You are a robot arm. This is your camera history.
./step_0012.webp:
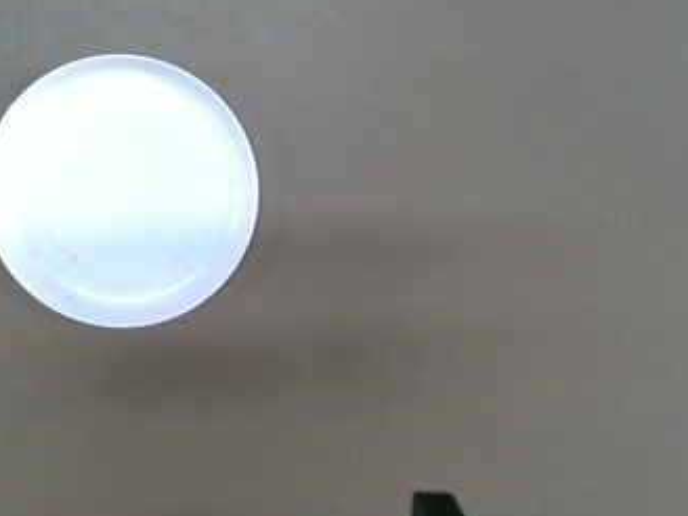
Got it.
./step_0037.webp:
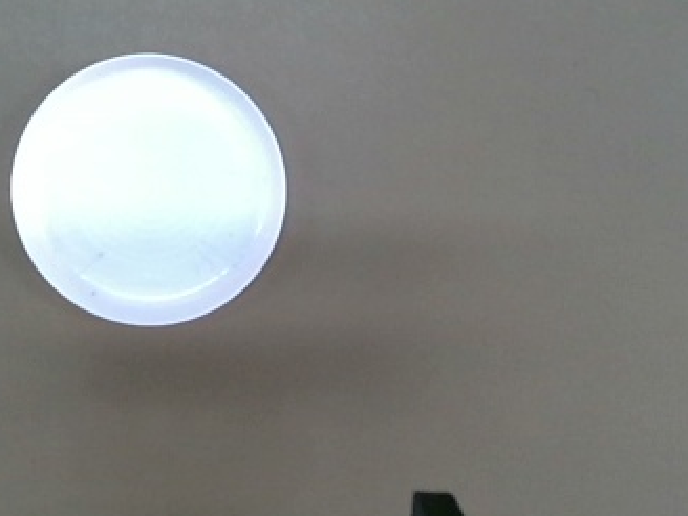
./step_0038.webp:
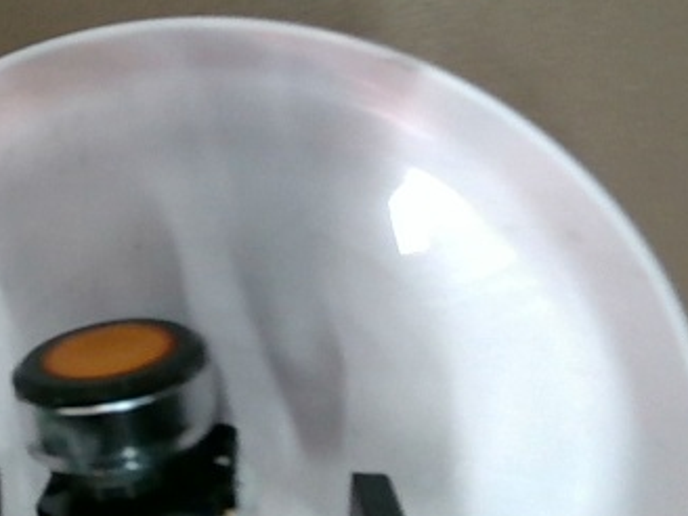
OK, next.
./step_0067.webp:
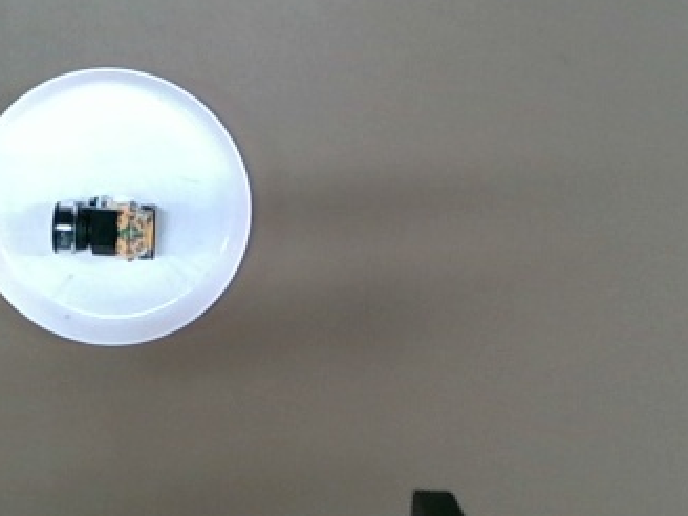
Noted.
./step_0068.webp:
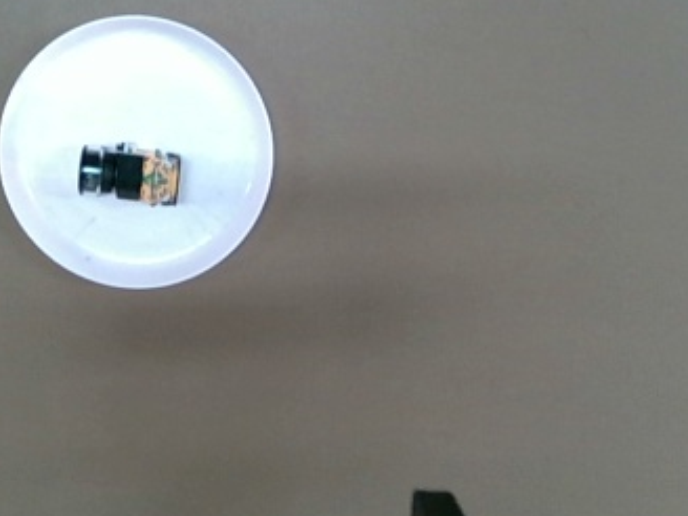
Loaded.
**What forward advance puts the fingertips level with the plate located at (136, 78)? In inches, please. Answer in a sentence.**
Depth-wise, along the approach, the plate located at (136, 78) lies in front of the fingers by 15.9in.

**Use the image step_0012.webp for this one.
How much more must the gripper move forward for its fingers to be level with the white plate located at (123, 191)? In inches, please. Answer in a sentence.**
The fingertips would draw even with the white plate located at (123, 191) after a forward move of 15.9in.

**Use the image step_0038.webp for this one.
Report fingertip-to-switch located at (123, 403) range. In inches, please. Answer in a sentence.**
The gap between the jaw tips and the switch located at (123, 403) is about 1.7in.

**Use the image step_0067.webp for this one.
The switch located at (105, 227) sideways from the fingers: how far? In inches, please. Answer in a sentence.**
Compared with the fingertips, the switch located at (105, 227) sits off to the side by 2.7in left.

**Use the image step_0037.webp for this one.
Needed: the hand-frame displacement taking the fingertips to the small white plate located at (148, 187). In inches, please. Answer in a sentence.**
For the jaws to reach the small white plate located at (148, 187), they need to travel 1.8in left, 1.3in up and 16.0in forward.

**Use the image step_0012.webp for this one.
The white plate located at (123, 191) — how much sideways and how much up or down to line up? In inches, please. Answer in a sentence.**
Depth aside, aligning with the white plate located at (123, 191) needs a move of 2.4in left and 1.2in up.

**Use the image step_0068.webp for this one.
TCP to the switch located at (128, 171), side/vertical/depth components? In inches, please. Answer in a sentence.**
The arm brings its fingertips to the switch located at (128, 171) by translating the gripper 2.2in left, 1.8in up and 15.0in forward.

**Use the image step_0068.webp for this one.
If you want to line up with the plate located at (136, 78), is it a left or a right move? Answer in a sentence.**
To center on the plate located at (136, 78), the arm must translate left.

